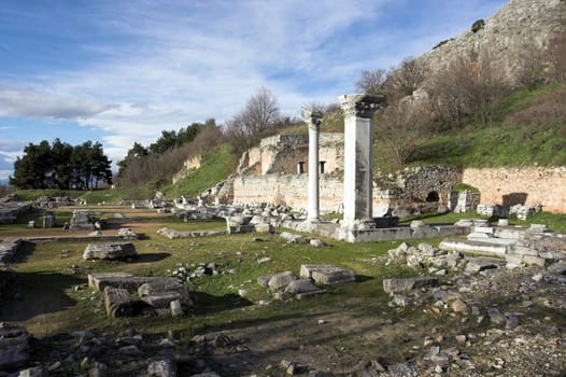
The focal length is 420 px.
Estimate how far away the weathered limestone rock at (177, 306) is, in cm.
684.0
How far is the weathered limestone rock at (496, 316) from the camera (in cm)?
585.9
